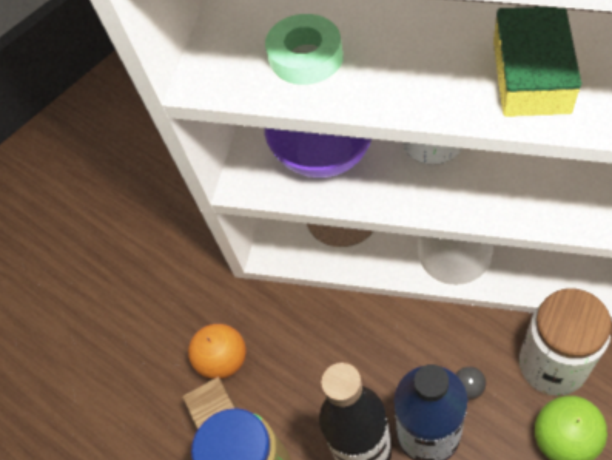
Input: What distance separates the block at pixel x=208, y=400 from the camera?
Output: 71.6 centimetres
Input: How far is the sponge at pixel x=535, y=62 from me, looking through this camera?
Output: 51.6 centimetres
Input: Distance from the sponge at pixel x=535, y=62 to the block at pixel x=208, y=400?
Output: 46.6 centimetres
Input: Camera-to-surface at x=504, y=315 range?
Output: 75.8 centimetres
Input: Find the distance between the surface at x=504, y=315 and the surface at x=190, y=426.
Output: 38.1 centimetres
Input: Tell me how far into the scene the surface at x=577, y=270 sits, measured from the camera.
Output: 75.9 centimetres
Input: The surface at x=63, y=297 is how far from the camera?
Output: 86.5 centimetres
